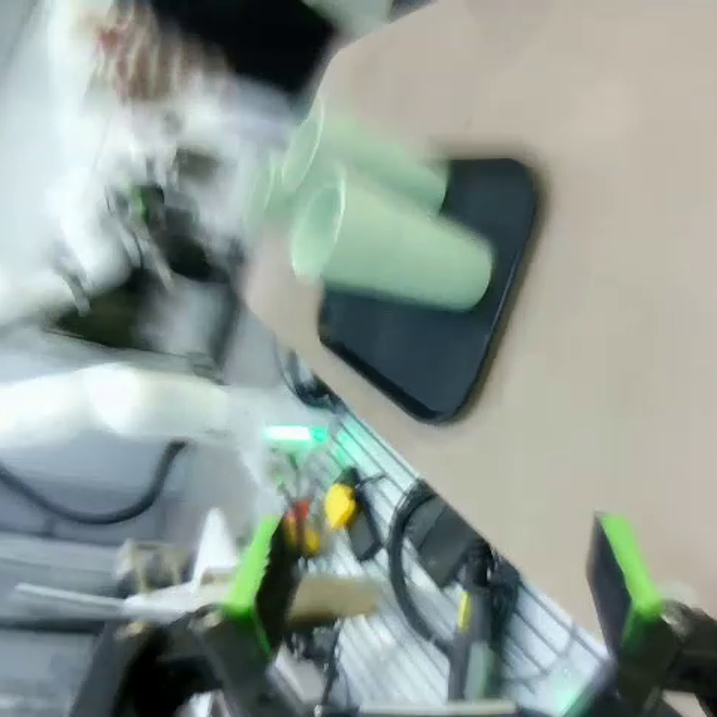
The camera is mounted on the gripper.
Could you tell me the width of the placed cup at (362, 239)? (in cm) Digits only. 7.9
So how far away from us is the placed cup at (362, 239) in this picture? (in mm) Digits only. 382
